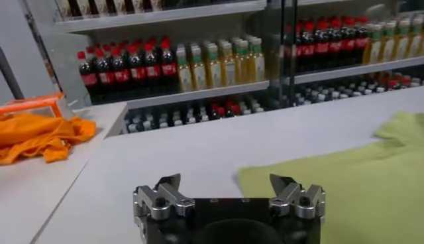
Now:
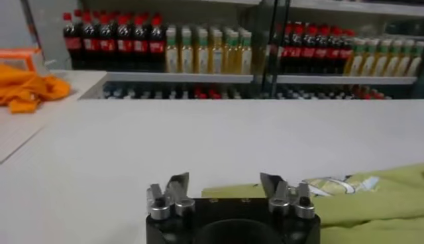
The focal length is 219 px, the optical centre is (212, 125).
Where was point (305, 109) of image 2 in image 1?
[338, 112]
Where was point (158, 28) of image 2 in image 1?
[167, 51]
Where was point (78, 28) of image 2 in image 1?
[92, 63]
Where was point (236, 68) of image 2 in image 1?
[250, 76]
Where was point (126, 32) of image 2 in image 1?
[137, 59]
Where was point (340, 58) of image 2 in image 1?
[356, 47]
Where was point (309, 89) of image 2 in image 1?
[328, 84]
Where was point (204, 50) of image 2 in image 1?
[216, 63]
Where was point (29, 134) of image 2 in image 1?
[67, 184]
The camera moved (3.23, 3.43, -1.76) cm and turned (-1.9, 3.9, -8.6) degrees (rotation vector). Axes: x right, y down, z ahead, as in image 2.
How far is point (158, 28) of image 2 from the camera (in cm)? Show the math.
Match in image 1: (167, 51)
Lens distortion: small
Without the rotation = (167, 51) rotated by (1.9, -3.9, 8.6) degrees = (163, 34)
Shift in y = 34 - 28 = 6 px, too small to triangulate
Depth by eye ≈ 96.5 cm
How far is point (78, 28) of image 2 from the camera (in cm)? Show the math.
Match in image 1: (92, 63)
Lens distortion: small
Without the rotation = (92, 63) rotated by (1.9, -3.9, 8.6) degrees = (82, 33)
Shift in y = 33 - 28 = 5 px, too small to triangulate
Depth by eye ≈ 91.1 cm
